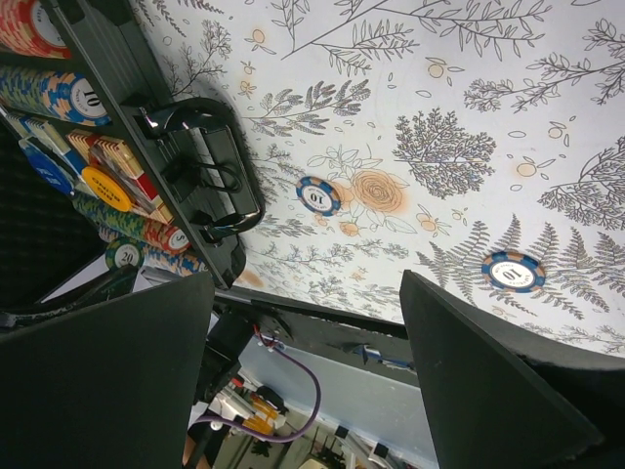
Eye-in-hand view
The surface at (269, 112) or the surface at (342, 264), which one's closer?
surface at (269, 112)

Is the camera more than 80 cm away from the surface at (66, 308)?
no

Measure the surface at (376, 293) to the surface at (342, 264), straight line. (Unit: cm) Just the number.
4.7

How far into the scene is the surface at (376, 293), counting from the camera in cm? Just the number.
38.1

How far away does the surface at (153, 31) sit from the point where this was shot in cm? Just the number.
26.8

